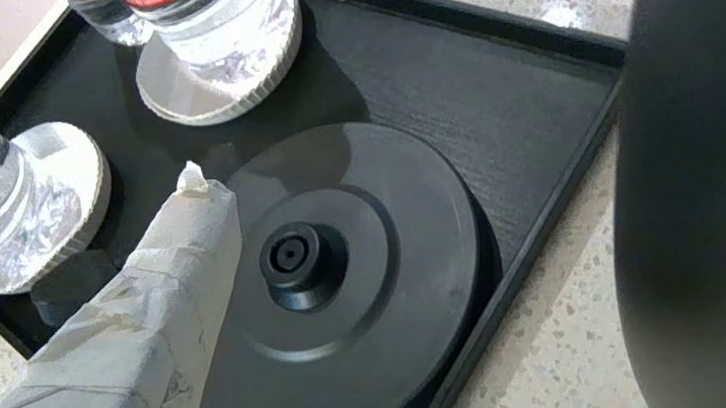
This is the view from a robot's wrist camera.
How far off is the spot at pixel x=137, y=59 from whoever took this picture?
39.5 cm
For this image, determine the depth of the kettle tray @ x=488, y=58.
28.0 cm
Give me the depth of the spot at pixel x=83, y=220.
32.9 cm
